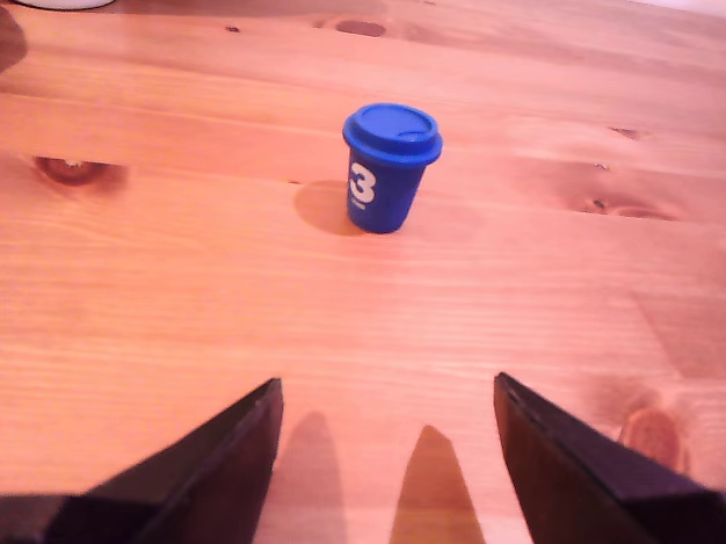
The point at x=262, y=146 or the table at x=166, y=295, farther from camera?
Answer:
the point at x=262, y=146
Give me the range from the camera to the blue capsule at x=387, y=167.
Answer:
0.180 m
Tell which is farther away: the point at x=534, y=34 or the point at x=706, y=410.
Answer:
the point at x=534, y=34
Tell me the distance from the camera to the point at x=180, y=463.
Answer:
0.091 m
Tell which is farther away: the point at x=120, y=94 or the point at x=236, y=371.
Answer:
the point at x=120, y=94
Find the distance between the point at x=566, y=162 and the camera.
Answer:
0.273 m
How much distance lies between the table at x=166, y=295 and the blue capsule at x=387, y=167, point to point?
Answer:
0.084 m
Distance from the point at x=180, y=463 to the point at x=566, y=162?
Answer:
0.245 m
